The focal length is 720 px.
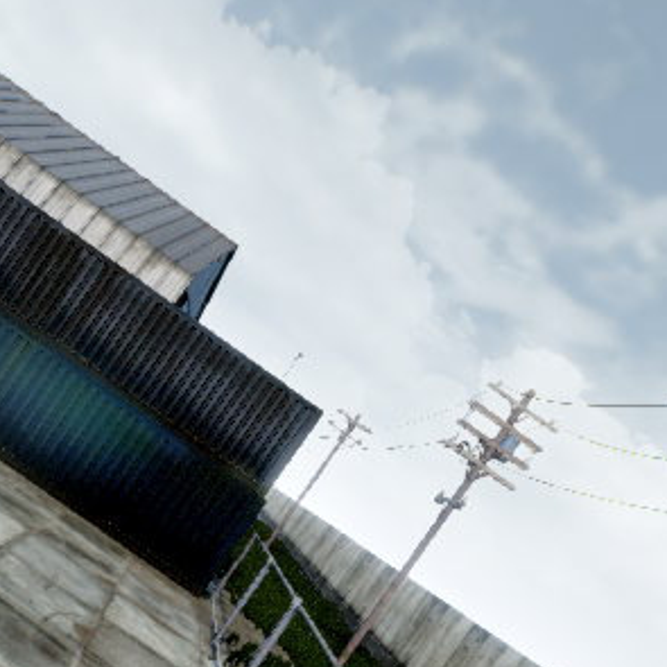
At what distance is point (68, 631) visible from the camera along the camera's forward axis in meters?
9.24

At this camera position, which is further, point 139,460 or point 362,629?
point 362,629

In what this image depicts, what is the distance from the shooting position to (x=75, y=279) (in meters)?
20.1

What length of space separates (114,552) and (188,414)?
5.35 m

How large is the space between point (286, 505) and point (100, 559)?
56.6 m

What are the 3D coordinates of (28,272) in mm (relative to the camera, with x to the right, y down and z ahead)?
(-8632, -1695, 19825)

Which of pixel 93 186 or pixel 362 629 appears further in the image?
pixel 93 186

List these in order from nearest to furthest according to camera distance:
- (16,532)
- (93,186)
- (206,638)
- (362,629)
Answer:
(16,532) → (206,638) → (362,629) → (93,186)

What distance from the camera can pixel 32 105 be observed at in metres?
55.2

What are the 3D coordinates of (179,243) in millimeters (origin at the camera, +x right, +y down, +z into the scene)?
(-10654, -5865, 49689)

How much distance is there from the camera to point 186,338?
20.4 m

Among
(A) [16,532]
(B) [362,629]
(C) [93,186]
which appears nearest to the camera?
(A) [16,532]

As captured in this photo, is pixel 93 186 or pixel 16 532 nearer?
pixel 16 532

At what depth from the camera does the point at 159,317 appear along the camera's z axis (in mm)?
20356

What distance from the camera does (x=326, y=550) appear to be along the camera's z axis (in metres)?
45.8

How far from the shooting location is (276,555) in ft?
141

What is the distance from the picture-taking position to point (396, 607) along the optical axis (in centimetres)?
3029

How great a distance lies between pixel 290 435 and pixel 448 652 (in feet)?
33.1

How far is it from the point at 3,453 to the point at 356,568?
1008 inches

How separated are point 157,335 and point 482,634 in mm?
14084

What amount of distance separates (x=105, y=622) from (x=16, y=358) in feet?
28.4

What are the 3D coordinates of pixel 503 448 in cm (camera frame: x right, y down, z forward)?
(455, 335, 2088)

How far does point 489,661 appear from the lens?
71.4ft
